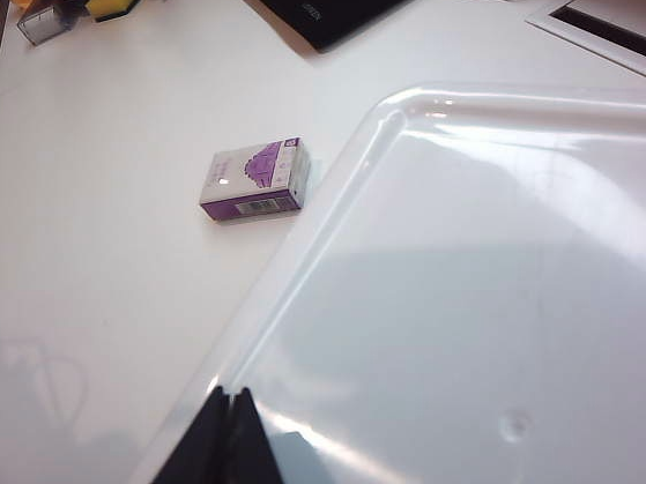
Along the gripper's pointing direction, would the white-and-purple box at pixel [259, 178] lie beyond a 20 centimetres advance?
yes
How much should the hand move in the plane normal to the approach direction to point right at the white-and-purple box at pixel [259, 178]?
left by 1.4 centimetres and down by 10.1 centimetres
